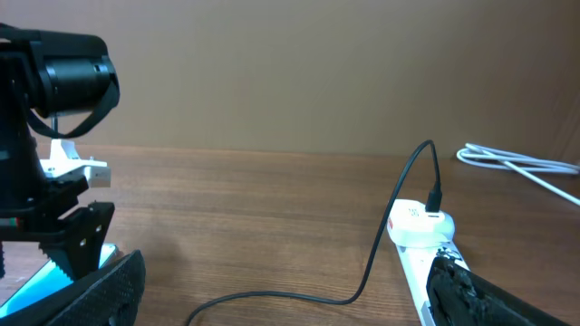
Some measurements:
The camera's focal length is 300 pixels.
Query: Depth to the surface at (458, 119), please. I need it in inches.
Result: Estimated at 23.5 inches.
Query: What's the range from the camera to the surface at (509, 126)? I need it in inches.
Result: 23.4 inches, roughly.
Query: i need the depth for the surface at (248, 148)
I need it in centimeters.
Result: Somewhere near 65.5 centimeters.
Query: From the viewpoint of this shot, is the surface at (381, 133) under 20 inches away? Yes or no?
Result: no
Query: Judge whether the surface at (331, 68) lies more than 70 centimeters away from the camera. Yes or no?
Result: no
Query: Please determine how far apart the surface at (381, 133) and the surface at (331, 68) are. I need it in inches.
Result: Straight line: 6.8 inches.
